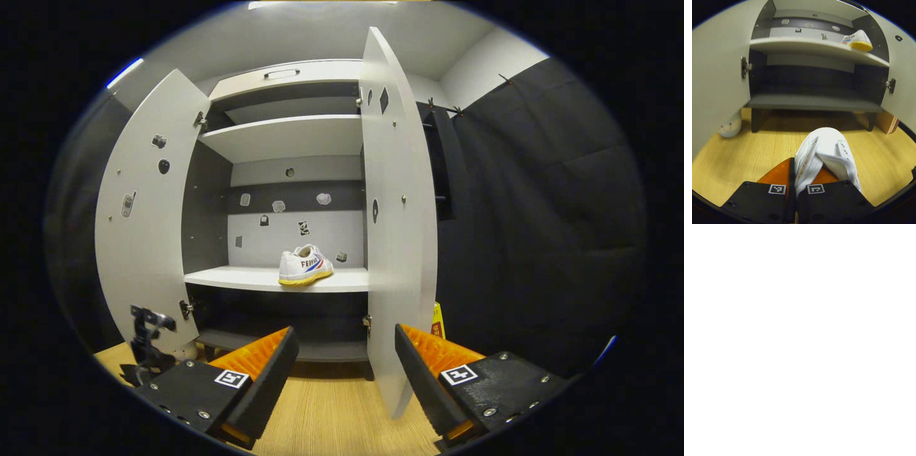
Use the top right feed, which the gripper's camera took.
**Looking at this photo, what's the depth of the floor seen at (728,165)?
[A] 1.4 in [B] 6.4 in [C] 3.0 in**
B

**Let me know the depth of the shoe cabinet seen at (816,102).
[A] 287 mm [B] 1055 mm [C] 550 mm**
A

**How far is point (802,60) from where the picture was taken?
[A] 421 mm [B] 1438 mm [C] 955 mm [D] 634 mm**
A

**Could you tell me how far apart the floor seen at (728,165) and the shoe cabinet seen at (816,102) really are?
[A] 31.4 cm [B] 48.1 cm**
A

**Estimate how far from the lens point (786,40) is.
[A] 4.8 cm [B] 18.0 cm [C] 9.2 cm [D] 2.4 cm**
B

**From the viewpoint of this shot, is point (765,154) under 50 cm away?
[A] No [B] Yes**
B

